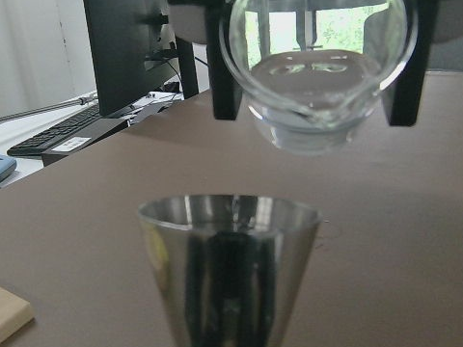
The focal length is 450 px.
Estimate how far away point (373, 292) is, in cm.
39.8
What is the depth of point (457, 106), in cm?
81.9
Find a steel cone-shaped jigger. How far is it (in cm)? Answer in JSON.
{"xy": [228, 254], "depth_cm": 10.0}
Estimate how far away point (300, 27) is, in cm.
12.7
